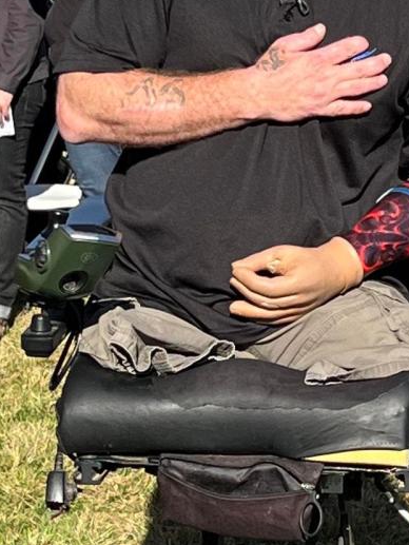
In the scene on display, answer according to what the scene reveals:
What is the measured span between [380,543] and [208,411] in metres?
2.39

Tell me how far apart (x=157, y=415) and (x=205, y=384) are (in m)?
0.11

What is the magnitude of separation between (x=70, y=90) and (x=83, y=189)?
4.16m

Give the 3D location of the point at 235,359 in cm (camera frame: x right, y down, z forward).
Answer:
(6, 18, 338)

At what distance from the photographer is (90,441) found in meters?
3.26

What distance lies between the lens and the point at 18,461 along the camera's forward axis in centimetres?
630

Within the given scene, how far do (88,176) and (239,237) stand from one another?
14.0 feet

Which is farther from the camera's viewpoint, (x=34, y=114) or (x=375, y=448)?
(x=34, y=114)

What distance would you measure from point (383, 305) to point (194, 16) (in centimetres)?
74

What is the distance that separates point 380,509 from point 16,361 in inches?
93.8

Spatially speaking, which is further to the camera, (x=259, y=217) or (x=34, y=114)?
(x=34, y=114)

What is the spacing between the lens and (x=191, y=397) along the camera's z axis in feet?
10.6

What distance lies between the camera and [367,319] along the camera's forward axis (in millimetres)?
3460

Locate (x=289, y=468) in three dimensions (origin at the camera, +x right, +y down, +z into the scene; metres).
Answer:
(0.16, 0.38, 3.20)

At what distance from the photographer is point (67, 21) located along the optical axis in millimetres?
7389

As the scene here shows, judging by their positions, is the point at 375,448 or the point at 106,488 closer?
the point at 375,448

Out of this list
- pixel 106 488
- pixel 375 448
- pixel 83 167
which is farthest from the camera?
pixel 83 167

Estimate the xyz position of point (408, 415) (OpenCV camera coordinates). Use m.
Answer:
(0.39, 0.27, 3.17)

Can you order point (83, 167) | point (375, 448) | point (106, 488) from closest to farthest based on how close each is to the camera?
point (375, 448) → point (106, 488) → point (83, 167)

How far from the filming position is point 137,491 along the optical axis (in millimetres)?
5989

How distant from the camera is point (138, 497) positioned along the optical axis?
5.93m

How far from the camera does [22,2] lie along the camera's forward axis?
311 inches

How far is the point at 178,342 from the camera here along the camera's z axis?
348 centimetres
